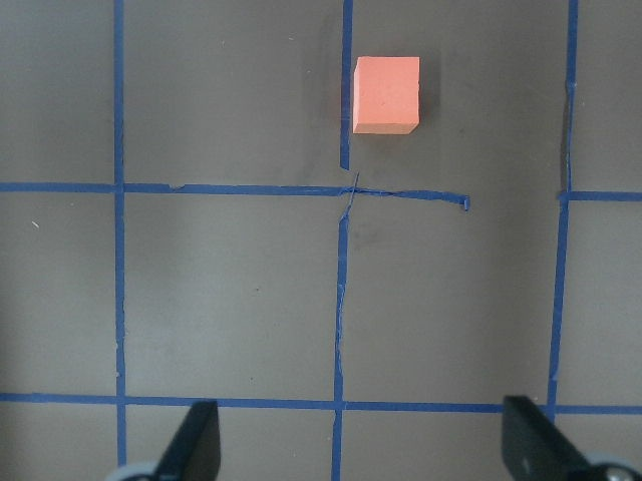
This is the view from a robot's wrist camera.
- Find: distance between gripper tips and the orange block.
- 34.1 centimetres
